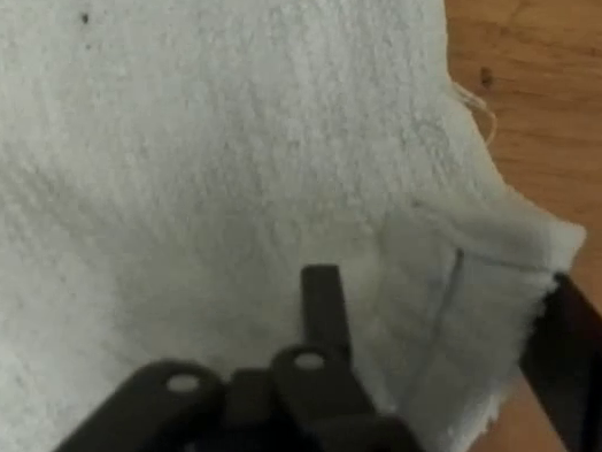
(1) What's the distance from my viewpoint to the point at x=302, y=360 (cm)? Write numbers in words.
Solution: Thirteen centimetres
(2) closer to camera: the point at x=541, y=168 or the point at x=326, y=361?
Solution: The point at x=326, y=361
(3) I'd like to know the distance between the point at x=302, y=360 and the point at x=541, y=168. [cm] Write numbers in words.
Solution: Eleven centimetres
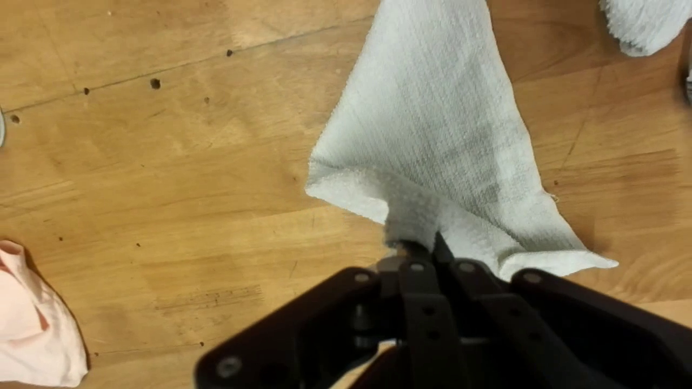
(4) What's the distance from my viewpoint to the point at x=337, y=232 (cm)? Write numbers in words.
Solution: Thirty-nine centimetres
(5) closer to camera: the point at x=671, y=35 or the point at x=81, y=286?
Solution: The point at x=671, y=35
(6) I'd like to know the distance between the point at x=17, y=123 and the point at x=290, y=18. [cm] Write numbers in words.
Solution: Thirty centimetres
